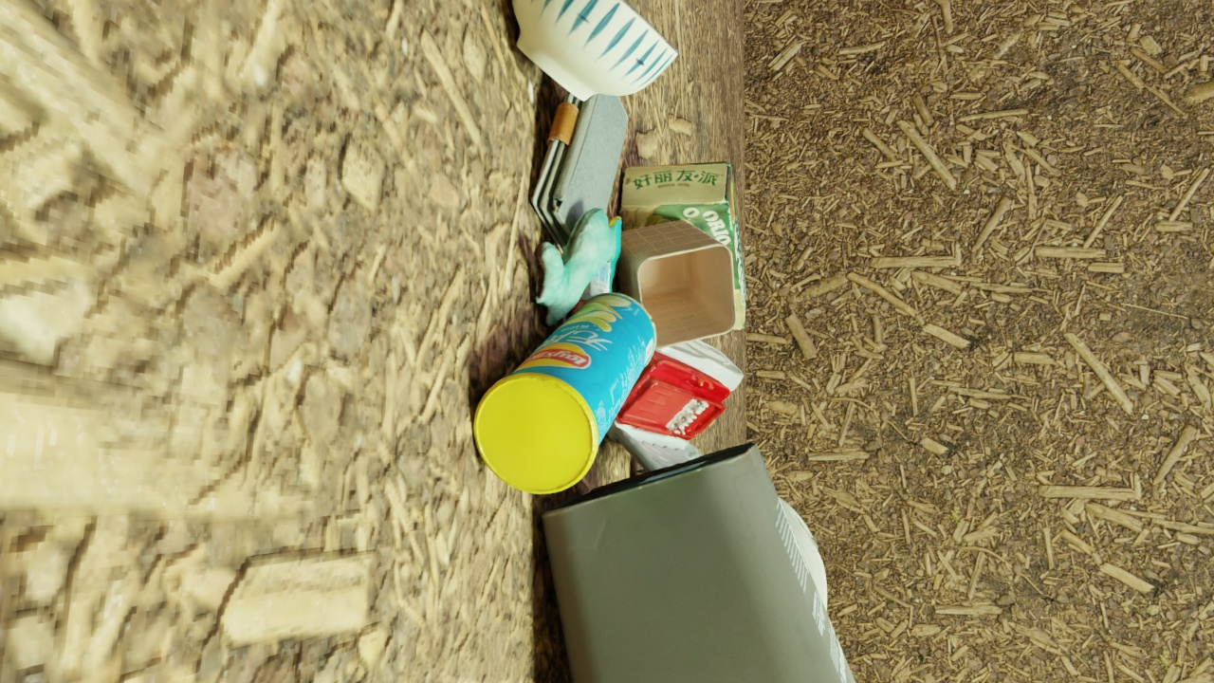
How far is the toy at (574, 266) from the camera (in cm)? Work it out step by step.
Edges: (619, 217), (548, 325)
Real size across the line of sight ≈ 9.1 cm
Size in the image = √((619 − 548)² + (325 − 217)²) = 129 px
Focal length ≈ 870 px
Distance = focal length × real size / size in the image = 870 × 9.1 / 129 = 61.4 cm
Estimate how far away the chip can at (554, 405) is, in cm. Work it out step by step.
Edges: (650, 315), (493, 472)
Real size across the line of sight ≈ 14.7 cm
Size in the image = √((650 − 493)² + (472 − 315)²) = 222 px
Distance = focal length × real size / size in the image = 870 × 14.7 / 222 = 57.6 cm
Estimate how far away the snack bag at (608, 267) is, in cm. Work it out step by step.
Edges: (590, 212), (588, 298)
Real size across the line of sight ≈ 7.0 cm
Size in the image = √((590 − 588)² + (298 − 212)²) = 86 px
Distance = focal length × real size / size in the image = 870 × 7.0 / 86 = 70.8 cm
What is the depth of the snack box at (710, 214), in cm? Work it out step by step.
Edges: (732, 169), (732, 330)
Real size across the line of sight ≈ 17.9 cm
Size in the image = 330 − 169 = 161 px
Distance = focal length × real size / size in the image = 870 × 17.9 / 161 = 96.7 cm
